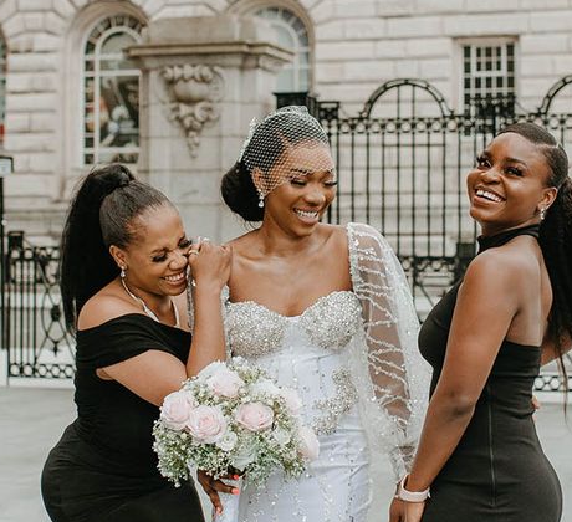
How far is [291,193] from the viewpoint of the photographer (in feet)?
13.5

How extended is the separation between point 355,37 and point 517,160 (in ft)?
86.5

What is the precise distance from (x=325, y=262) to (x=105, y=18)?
29201mm

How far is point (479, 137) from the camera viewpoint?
28.4m

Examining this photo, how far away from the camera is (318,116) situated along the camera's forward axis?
44.8 feet

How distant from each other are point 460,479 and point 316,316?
29.6 inches

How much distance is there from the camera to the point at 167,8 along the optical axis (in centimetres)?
3123

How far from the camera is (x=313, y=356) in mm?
4162

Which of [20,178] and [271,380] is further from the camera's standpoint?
[20,178]

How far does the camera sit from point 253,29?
512 inches

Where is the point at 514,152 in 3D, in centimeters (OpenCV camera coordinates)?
(68, -32, 380)

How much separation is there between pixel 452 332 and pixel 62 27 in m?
29.8

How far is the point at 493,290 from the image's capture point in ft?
11.7

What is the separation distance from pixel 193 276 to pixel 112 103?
1141 inches

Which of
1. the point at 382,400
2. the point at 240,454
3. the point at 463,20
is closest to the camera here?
the point at 240,454

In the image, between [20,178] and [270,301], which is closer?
[270,301]

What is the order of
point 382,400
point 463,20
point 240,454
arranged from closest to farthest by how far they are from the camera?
point 240,454
point 382,400
point 463,20

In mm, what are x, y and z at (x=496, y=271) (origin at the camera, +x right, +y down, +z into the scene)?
(592, 30, 3592)

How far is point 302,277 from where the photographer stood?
4.19m

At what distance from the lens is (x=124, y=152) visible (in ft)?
105

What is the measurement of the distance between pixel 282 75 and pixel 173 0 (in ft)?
10.6

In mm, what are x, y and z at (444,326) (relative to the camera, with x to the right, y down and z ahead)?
(471, 194, 3806)

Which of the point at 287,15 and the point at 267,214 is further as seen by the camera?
the point at 287,15
